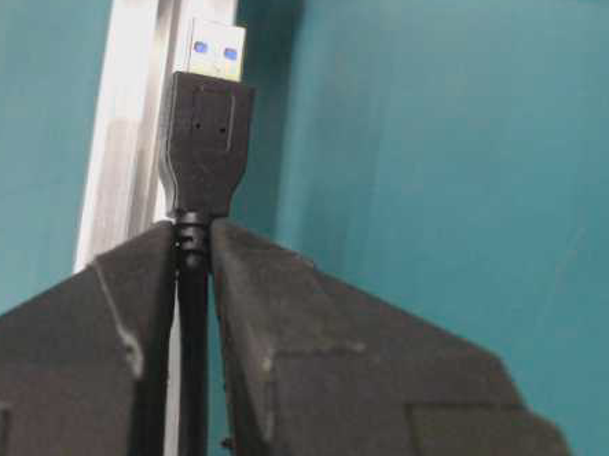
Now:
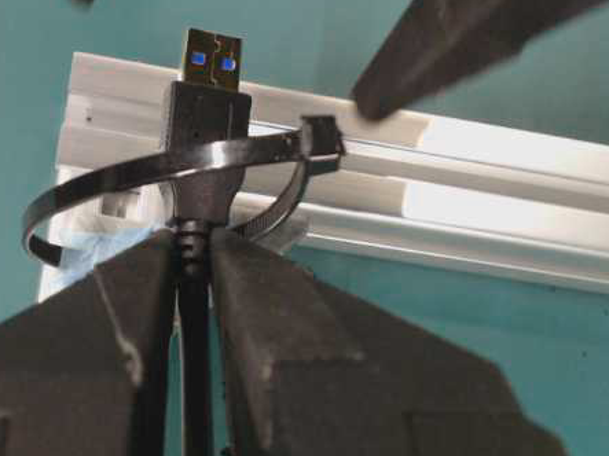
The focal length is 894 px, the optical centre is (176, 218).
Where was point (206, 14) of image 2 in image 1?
out of view
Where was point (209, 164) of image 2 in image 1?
moved
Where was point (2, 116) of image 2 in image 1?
out of view
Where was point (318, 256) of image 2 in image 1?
out of view
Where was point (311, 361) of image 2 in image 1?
on the gripper
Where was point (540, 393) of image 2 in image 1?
[565, 46]
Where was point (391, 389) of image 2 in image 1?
on the gripper
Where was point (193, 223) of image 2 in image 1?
moved
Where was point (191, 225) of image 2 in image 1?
moved
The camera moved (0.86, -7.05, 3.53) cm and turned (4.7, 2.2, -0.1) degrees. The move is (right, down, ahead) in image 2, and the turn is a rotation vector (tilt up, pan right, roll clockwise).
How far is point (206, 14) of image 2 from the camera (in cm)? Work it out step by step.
In image 1: out of view, so can't triangulate
Estimated depth ~ 23.9 cm
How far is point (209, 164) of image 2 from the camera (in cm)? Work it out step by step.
In image 1: it moved, so can't triangulate
Estimated depth ~ 13.0 cm
